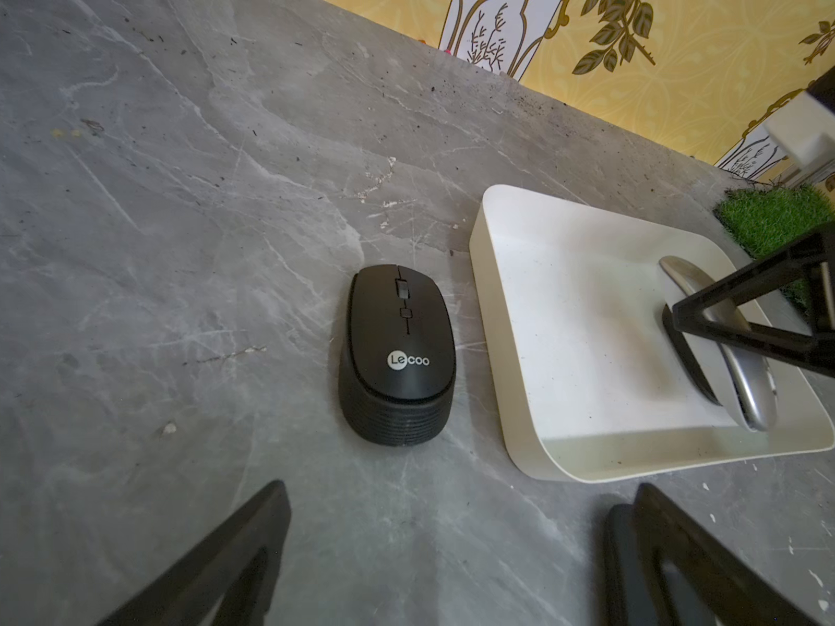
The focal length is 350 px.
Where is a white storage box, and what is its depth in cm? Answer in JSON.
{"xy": [606, 413], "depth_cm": 23.9}
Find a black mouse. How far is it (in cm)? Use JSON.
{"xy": [397, 355], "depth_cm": 16.7}
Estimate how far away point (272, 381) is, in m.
0.170
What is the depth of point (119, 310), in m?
0.160
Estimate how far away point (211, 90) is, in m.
0.249
